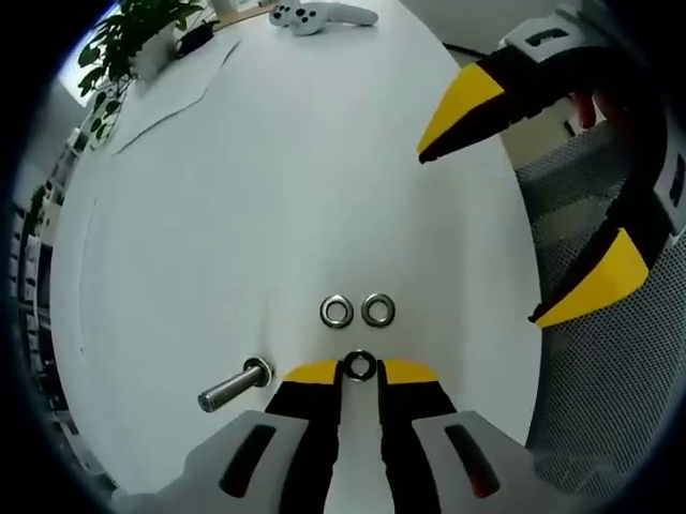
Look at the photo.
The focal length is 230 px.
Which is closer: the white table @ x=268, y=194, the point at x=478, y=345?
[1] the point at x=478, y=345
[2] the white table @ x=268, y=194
[1] the point at x=478, y=345
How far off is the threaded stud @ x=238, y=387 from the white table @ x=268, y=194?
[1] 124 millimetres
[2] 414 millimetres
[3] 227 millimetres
[1] 124 millimetres
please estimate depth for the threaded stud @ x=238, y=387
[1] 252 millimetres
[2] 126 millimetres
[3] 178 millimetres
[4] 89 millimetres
[4] 89 millimetres
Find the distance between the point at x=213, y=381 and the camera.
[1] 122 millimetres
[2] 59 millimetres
[1] 122 millimetres
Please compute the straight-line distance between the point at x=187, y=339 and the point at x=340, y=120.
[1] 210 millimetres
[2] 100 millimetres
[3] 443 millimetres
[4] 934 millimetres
[1] 210 millimetres
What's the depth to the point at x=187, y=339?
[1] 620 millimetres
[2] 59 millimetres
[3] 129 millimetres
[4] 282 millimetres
[3] 129 millimetres
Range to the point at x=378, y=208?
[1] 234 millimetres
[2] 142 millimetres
[2] 142 millimetres
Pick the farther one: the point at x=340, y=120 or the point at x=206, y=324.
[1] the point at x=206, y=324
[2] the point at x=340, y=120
[2] the point at x=340, y=120
